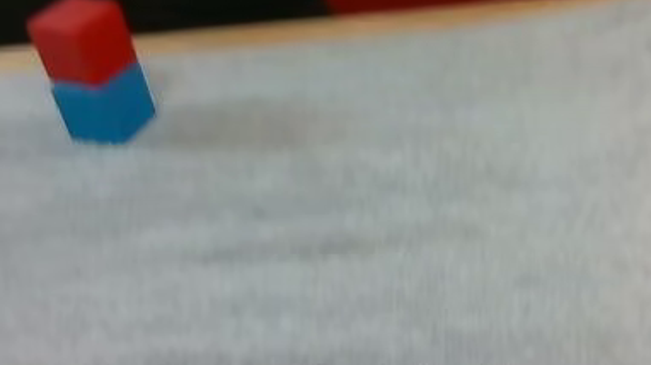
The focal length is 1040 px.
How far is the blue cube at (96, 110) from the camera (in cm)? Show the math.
Real size ~ 5.5 cm
Edges: (63, 119), (150, 96)
Apparent size = sqrt((150 - 63)**2 + (119 - 96)**2) = 90 px
Depth = focal length * real size / apparent size = 1040 * 5.5 / 90 = 63.6 cm
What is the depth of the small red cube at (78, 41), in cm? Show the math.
Real size ~ 5.4 cm
Edges: (41, 60), (123, 19)
Apparent size = sqrt((123 - 41)**2 + (60 - 19)**2) = 92 px
Depth = focal length * real size / apparent size = 1040 * 5.4 / 92 = 61.0 cm
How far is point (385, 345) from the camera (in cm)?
48.6
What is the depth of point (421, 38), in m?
0.707
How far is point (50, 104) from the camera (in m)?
0.696
